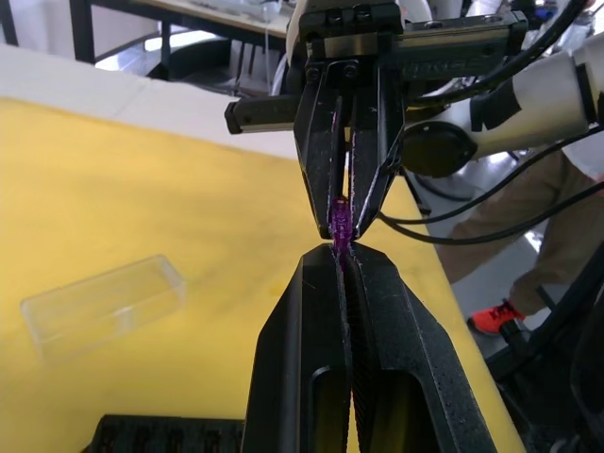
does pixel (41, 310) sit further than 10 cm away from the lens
yes

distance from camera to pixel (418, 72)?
14.3 cm

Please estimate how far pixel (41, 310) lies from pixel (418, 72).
25.7 cm

